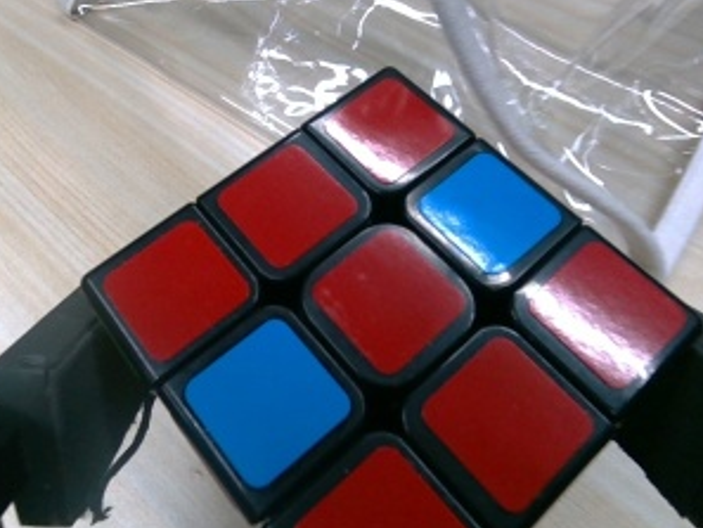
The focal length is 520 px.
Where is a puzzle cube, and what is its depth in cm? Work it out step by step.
Position in the image: (384, 316)
Edge pixels: (211, 189), (560, 494)
Span in the image = √((560 − 211)² + (494 − 189)²) = 463 px
Physical span ≈ 5.0 cm
Depth = focal length × physical span ÷ span in the image = 520 × 5.0 ÷ 463 = 5.6 cm
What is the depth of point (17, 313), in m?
0.159
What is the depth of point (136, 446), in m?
0.141
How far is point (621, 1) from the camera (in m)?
0.219
